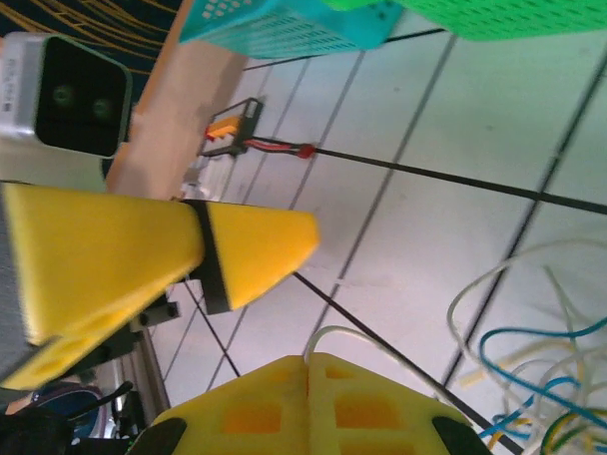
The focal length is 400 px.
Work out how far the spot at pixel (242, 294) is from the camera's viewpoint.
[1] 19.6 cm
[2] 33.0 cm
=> [1]
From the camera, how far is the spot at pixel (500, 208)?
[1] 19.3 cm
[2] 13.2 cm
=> [1]
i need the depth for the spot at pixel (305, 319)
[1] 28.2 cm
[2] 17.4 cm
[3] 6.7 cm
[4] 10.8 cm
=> [1]
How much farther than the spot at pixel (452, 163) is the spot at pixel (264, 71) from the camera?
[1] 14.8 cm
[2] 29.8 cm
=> [2]
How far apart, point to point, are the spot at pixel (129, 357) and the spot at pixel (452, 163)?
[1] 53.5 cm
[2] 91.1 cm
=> [1]
